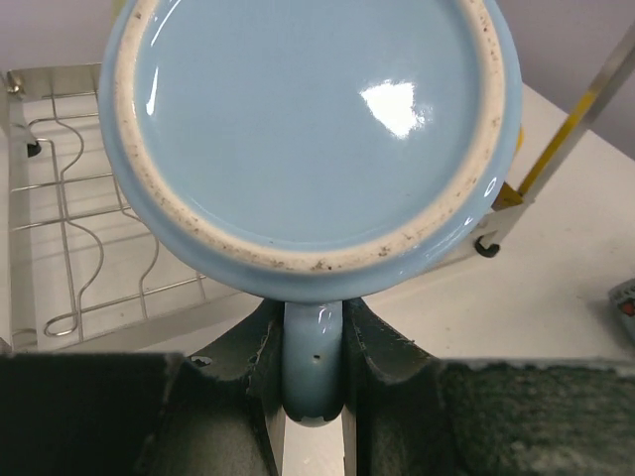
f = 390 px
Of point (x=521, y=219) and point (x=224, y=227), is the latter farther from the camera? no
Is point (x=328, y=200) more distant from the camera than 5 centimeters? yes
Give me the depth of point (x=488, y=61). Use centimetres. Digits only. 8.2
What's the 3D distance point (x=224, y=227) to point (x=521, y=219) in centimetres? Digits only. 41.2
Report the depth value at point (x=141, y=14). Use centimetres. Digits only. 8.3
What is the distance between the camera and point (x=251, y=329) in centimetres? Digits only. 9.6
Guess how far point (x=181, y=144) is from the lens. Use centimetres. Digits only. 8.3
